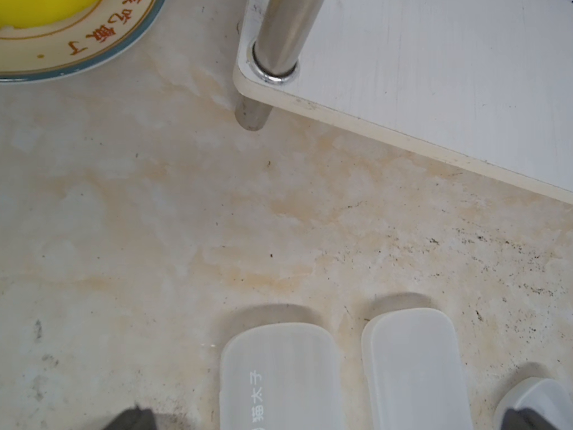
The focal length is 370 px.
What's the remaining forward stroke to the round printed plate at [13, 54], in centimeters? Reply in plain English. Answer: The axial distance from the jaws to the round printed plate at [13, 54] is 16.5 centimeters.
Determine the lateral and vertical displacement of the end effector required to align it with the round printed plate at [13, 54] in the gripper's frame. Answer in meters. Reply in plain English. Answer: In the gripper's own frame, pointing the fingers straight at the round printed plate at [13, 54] calls for a shift of 0.174 meters to the left and 0.065 meters up.
